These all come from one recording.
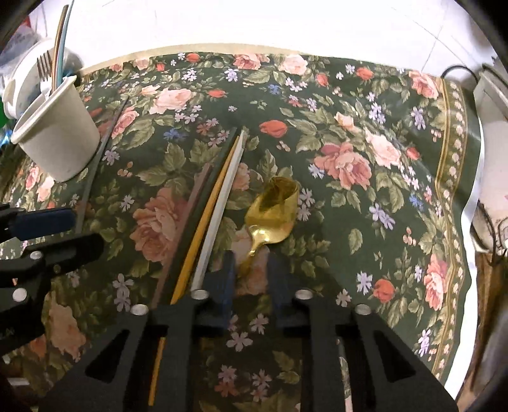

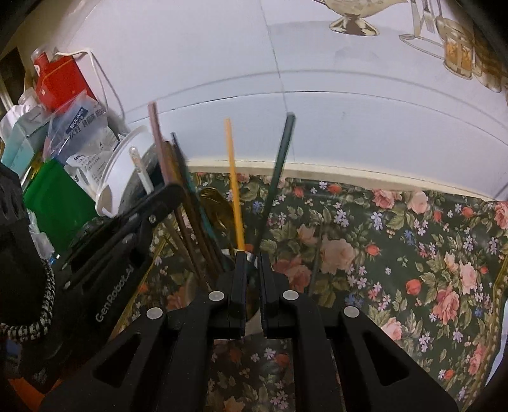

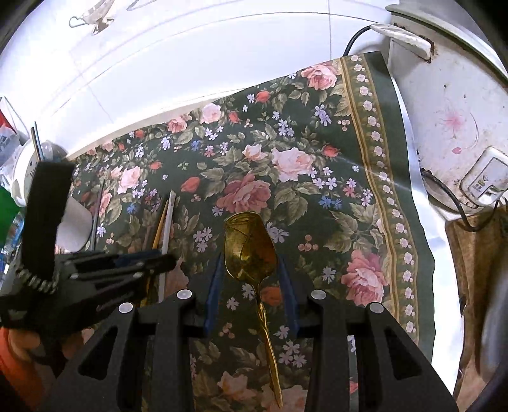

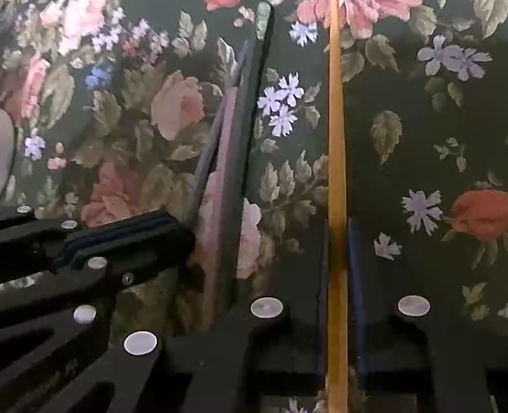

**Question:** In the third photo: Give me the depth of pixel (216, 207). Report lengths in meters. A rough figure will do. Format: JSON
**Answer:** {"estimate_m": 0.22}

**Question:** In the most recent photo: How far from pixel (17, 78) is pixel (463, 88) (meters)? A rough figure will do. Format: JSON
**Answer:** {"estimate_m": 0.33}

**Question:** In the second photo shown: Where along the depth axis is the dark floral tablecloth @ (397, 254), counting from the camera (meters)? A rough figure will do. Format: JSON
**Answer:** {"estimate_m": 0.22}

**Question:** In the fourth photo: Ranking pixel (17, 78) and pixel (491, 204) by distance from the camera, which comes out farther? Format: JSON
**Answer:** {"estimate": "pixel (17, 78)"}

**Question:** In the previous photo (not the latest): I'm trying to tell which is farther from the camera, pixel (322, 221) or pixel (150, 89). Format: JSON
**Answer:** {"estimate": "pixel (150, 89)"}

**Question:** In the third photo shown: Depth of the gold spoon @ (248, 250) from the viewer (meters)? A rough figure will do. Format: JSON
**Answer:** {"estimate_m": 0.12}

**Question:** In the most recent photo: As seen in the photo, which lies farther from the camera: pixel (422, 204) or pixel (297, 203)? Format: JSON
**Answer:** {"estimate": "pixel (297, 203)"}

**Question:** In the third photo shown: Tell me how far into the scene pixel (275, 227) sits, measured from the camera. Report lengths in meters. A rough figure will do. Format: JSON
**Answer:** {"estimate_m": 0.19}

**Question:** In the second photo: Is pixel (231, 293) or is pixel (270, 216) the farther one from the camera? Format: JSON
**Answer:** {"estimate": "pixel (270, 216)"}

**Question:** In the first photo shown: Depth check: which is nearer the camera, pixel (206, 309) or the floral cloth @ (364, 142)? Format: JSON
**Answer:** {"estimate": "pixel (206, 309)"}

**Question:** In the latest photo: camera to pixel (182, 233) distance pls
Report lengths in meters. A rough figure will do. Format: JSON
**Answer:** {"estimate_m": 0.17}

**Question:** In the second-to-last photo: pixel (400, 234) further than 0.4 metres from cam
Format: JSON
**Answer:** {"estimate": false}

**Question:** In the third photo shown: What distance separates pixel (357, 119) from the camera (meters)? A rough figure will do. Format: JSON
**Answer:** {"estimate_m": 0.18}

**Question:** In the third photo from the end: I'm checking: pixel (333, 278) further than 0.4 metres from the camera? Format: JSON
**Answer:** {"estimate": false}

